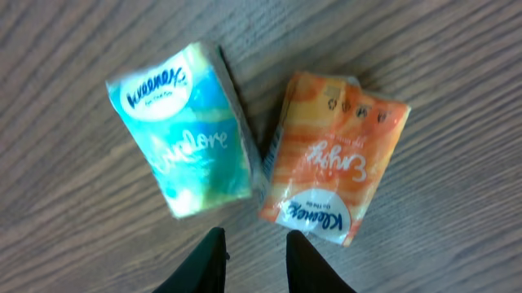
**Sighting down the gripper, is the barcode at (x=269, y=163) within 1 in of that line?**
yes

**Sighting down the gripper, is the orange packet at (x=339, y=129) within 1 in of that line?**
no

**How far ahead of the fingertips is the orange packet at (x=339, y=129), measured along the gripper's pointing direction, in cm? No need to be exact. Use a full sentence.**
Only counting the approach direction, the orange packet at (x=339, y=129) is forward of the fingertip plane by 3 cm.

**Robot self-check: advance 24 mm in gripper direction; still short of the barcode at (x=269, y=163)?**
yes

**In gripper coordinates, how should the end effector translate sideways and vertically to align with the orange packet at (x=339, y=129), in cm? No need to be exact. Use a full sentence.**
To center the orange packet at (x=339, y=129) on the tool axis, the gripper moves 3 cm to the right and 3 cm up.

